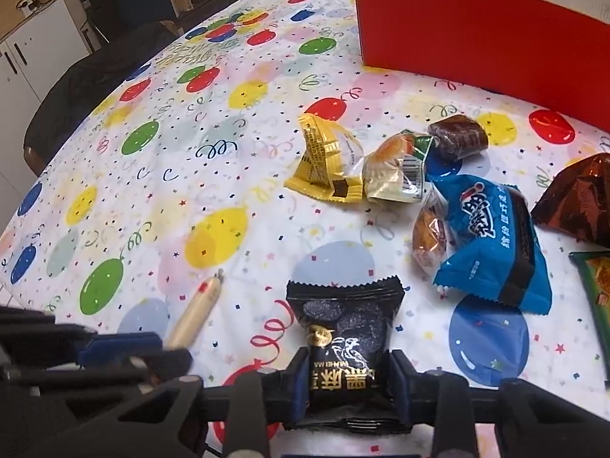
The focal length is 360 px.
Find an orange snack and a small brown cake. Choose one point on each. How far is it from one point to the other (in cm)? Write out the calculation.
Orange snack: pixel (428, 237), depth ~ 19.2 cm
Small brown cake: pixel (457, 136), depth ~ 22.1 cm
Offset across the image ~ 7.8 cm
Depth offset = 22.1 - 19.2 = 2.9 cm
Total distance = sqrt(offset across the image**2 + depth offset**2) = sqrt(7.8**2 + 2.9**2) = 8.3 cm
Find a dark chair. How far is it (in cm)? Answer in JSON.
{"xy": [81, 94], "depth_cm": 45.8}
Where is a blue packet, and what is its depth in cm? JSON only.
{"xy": [493, 244], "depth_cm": 16.5}
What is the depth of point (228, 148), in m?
0.278
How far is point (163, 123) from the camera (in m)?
0.318
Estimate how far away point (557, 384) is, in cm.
15.8
